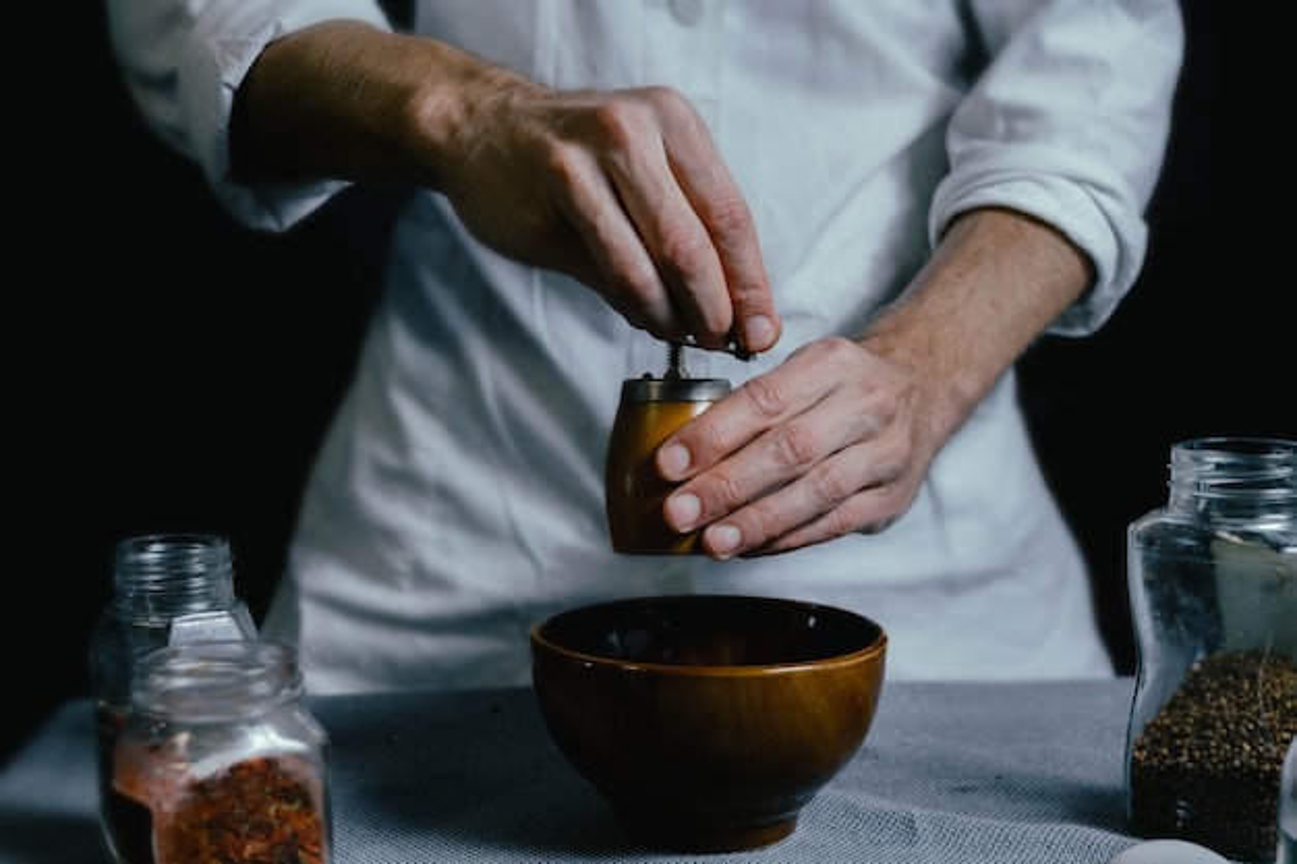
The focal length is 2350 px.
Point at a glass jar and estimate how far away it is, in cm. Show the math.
Location: (156, 620)
Edge pixels: (106, 840), (202, 537)
Size in pixels = √((202 − 106)² + (840 − 537)²) = 318 px
Actual size ≈ 11.2 cm
Distance = focal length × actual size ÷ size in pixels = 2350 × 11.2 ÷ 318 = 82.8 cm
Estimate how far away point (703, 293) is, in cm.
84.7
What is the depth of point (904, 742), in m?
0.96
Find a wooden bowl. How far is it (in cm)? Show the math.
Location: (709, 711)
Edge pixels: (543, 711), (875, 707)
Size in pixels = √((875 − 543)² + (711 − 707)²) = 332 px
Actual size ≈ 11.4 cm
Distance = focal length × actual size ÷ size in pixels = 2350 × 11.4 ÷ 332 = 80.7 cm
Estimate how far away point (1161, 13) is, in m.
1.14
